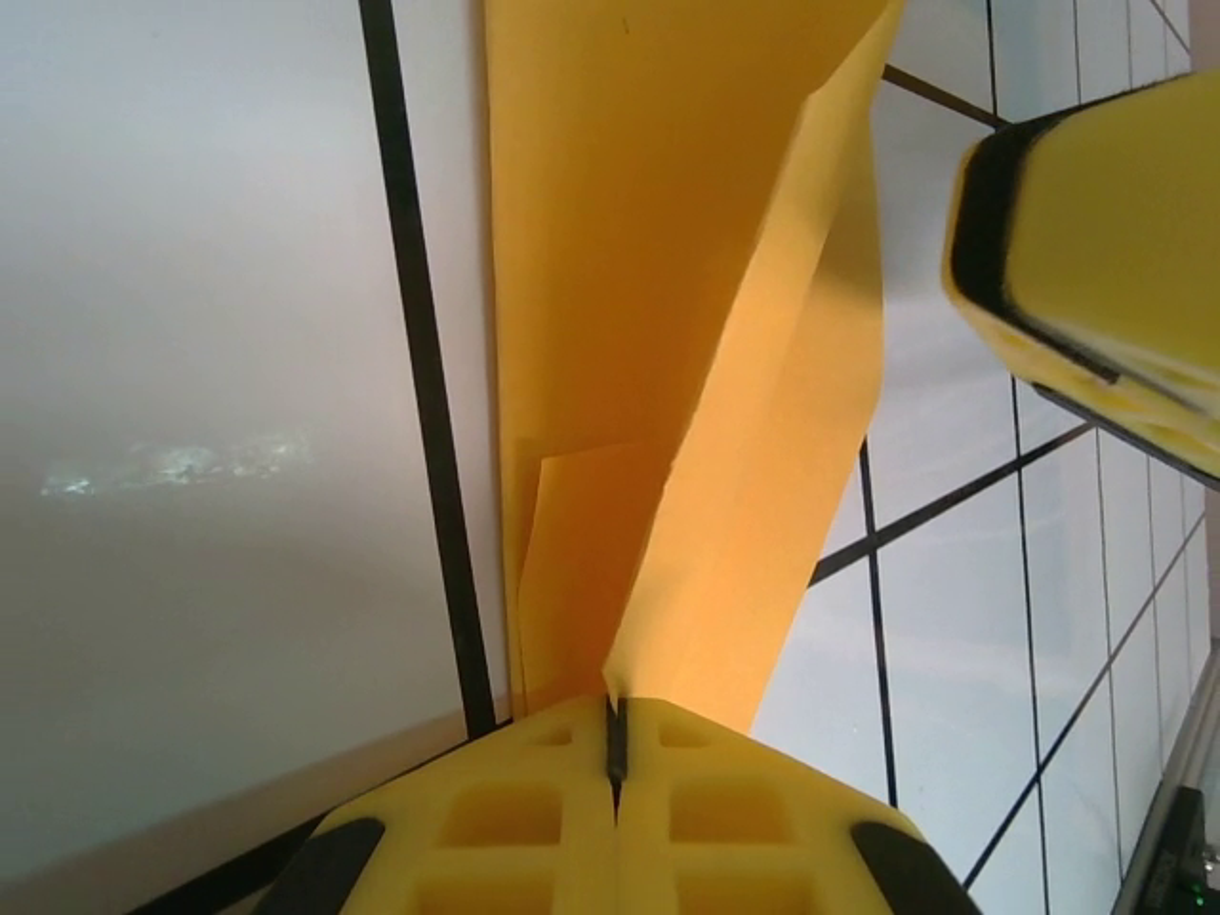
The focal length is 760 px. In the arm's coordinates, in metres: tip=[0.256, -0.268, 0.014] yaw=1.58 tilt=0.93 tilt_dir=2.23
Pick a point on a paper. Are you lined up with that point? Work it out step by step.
Paper: pixel (649, 286)
Going straight down, the gripper lands at: (579, 725)
Gap right in the picture ≈ 0.008 m
Gap up in the picture ≈ 0.059 m
Picture right, in the arm's axes = (cos(yaw), sin(yaw)) = (cos(1.58), sin(1.58)) = (-0.009, 1.000)
Picture up, in the arm's axes = (-sin(yaw), cos(yaw)) = (-1.000, -0.009)
Move = gap right × picture right + gap up × picture up = 0.008 × (-0.009, 1.000) + 0.059 × (-1.000, -0.009) = (-0.059, 0.007) m
Target = tip + move = (0.256, -0.268) + (-0.059, 0.007) = (0.197, -0.261) m
Length of the move = √((-0.059)² + 0.007²) = 0.059 m
Lined up (within 0.02 m)? 0.059 ≥ 0.02, so no
